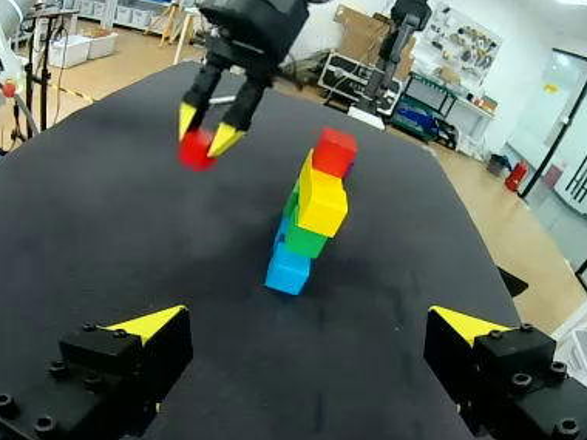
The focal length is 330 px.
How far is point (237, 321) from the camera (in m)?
0.231
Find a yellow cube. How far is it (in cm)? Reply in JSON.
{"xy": [322, 212], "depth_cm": 25.0}
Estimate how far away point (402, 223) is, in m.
0.459
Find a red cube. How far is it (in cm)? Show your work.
Location: (335, 147)
Edges: (327, 172), (341, 133)
Size in pixels = sqrt((341 - 327)^2 + (172 - 133)^2) = 41 px
True size ≈ 3.7 cm
Depth = focal length * true size / size in pixels = 330 * 3.7 / 41 = 29.8 cm
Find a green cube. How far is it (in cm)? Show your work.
Location: (305, 243)
Edges: (289, 225), (319, 254)
Size in pixels = sqrt((319 - 289)^2 + (254 - 225)^2) = 42 px
True size ≈ 3.6 cm
Depth = focal length * true size / size in pixels = 330 * 3.6 / 42 = 28.3 cm
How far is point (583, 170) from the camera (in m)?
3.060
